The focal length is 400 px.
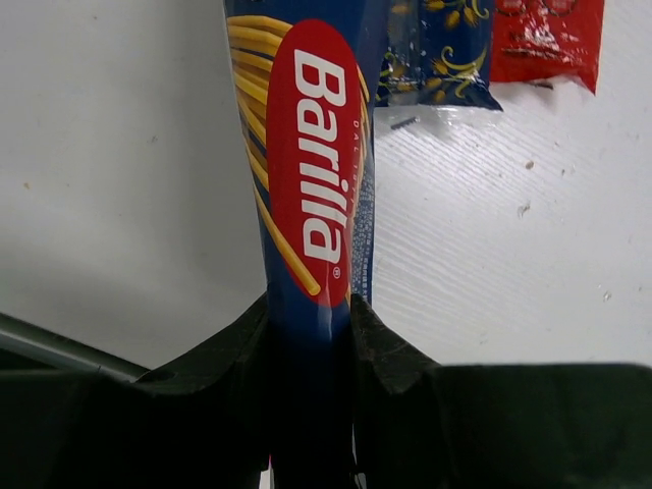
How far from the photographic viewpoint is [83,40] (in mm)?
193

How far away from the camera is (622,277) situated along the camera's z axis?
27.1cm

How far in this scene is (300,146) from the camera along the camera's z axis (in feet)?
0.33

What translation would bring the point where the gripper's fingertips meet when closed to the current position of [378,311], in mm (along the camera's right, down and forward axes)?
(36, 21, 92)

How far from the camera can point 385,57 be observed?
0.19 m

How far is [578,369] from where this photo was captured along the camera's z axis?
3.3 cm

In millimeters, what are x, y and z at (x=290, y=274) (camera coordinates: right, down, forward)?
(-10, 6, 103)

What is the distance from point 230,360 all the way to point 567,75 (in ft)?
0.78

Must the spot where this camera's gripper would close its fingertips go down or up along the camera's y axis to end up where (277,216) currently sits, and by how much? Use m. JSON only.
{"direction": "up", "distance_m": 0.025}

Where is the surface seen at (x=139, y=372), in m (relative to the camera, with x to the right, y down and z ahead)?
(-0.106, 0.068, 0.222)

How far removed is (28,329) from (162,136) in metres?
0.12

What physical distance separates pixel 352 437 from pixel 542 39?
217 mm

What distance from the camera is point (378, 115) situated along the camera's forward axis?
0.732 ft

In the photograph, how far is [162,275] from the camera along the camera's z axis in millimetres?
216

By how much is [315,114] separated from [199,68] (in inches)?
5.29

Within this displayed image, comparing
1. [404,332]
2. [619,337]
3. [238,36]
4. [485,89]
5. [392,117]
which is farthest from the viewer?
[619,337]

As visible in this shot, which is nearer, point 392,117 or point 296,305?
point 296,305

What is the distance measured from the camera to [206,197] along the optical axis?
0.702 ft

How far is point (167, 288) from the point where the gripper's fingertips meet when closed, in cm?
10.7

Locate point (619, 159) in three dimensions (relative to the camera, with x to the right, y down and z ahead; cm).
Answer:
(18.9, -5.9, 25.6)

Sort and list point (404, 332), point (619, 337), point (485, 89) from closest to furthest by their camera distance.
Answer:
point (485, 89) < point (404, 332) < point (619, 337)

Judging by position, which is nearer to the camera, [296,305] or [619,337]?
[296,305]

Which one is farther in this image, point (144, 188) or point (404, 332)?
point (404, 332)

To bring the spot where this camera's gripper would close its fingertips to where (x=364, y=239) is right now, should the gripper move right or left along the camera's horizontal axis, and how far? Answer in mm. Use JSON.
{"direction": "right", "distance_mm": 20}

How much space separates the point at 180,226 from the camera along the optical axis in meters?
0.21
